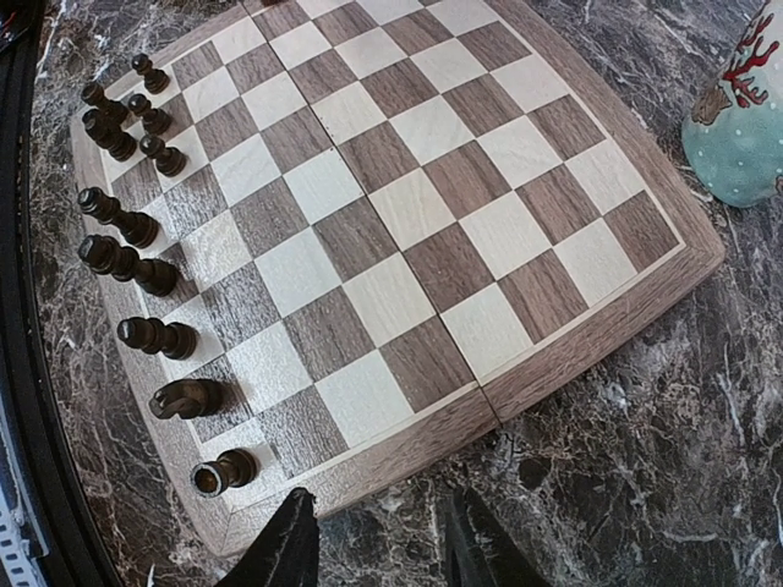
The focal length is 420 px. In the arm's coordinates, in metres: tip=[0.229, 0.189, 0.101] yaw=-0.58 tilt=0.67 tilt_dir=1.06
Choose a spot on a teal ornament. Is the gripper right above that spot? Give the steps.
Teal ornament: pixel (724, 164)
Where the gripper would land: (391, 461)
Error right in the picture ~ 0.189 m
Error up in the picture ~ 0.137 m
Picture right, in the arm's axes = (cos(yaw), sin(yaw)) = (cos(-0.58), sin(-0.58)) = (0.836, -0.548)
Picture up, in the arm's axes = (-sin(yaw), cos(yaw)) = (0.548, 0.836)
Move = error right * picture right + error up * picture up = 0.189 * (0.836, -0.548) + 0.137 * (0.548, 0.836) = (0.233, 0.011) m
Goal = tip + move = (0.229, 0.189) + (0.233, 0.011) = (0.462, 0.200) m
Distance to move = sqrt(0.233**2 + 0.011**2) = 0.233 m
Lined up (within 0.02 m)? 0.233 >= 0.02, so no
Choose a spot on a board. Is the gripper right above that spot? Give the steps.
Board: pixel (420, 219)
Where the gripper would land: (391, 461)
Error right in the picture ~ 0.013 m
Error up in the picture ~ 0.101 m
Picture right, in the arm's axes = (cos(yaw), sin(yaw)) = (cos(-0.58), sin(-0.58)) = (0.836, -0.548)
Picture up, in the arm's axes = (-sin(yaw), cos(yaw)) = (0.548, 0.836)
Move = error right * picture right + error up * picture up = 0.013 * (0.836, -0.548) + 0.101 * (0.548, 0.836) = (0.066, 0.077) m
Goal = tip + move = (0.229, 0.189) + (0.066, 0.077) = (0.295, 0.266) m
Distance to move = sqrt(0.066**2 + 0.077**2) = 0.101 m
Lined up (within 0.02 m)? 0.101 >= 0.02, so no
